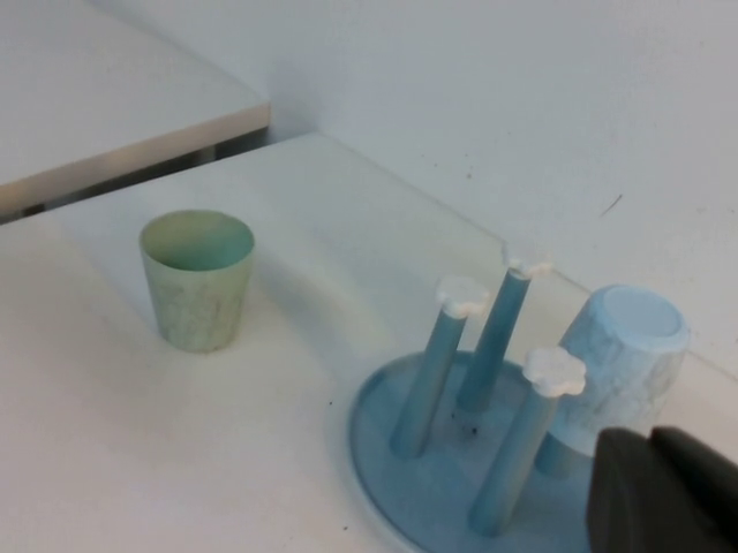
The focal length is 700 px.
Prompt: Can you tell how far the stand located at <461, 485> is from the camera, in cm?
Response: 45.3 centimeters

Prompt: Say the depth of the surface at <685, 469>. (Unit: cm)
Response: 9.9 centimeters

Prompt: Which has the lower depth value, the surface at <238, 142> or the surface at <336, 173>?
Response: the surface at <336, 173>

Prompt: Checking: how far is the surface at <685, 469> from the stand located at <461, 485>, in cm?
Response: 36.9 centimeters

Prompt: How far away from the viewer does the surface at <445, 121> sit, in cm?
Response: 71.3 centimeters

